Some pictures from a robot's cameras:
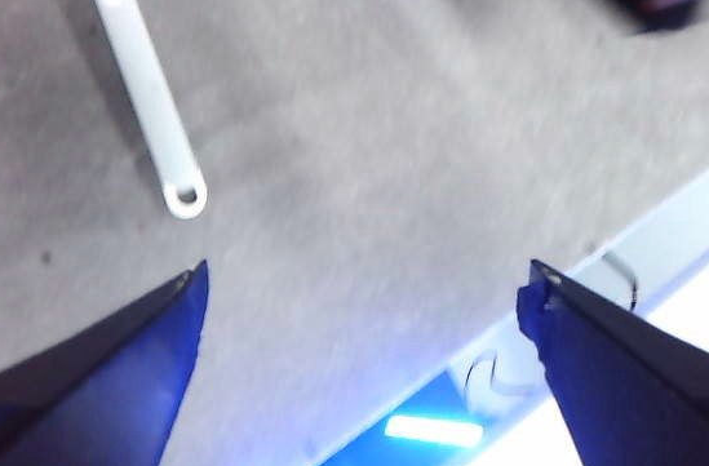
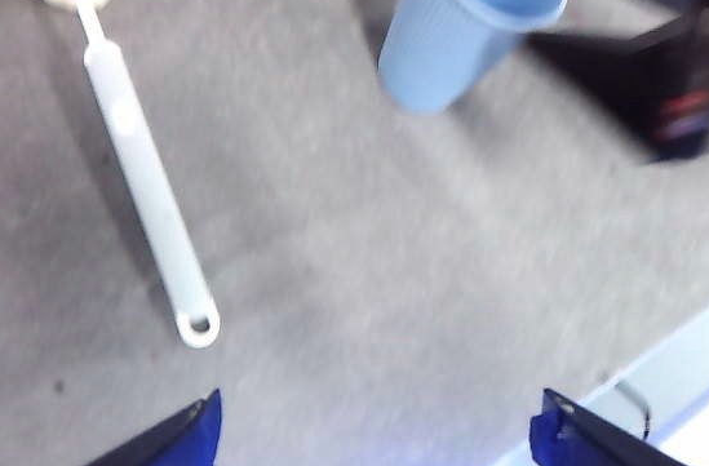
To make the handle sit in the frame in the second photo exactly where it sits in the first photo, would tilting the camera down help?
Yes
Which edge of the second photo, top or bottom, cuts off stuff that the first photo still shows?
Bottom
